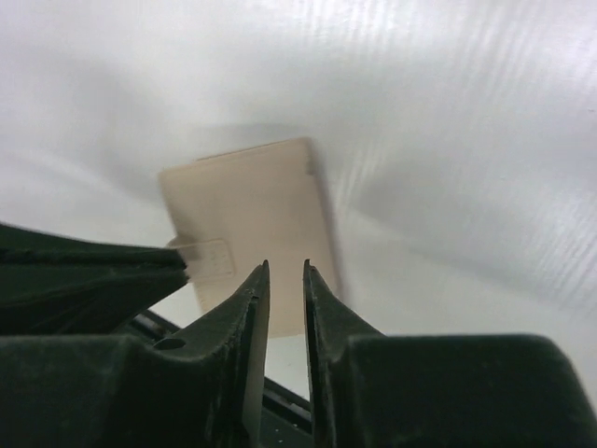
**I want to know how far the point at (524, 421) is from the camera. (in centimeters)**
2.9 cm

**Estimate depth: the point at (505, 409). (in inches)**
1.2 in

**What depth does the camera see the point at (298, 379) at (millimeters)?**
253 mm

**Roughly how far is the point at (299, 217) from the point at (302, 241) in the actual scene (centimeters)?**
1.4 cm

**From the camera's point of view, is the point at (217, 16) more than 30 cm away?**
No

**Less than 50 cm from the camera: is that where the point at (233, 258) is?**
Yes

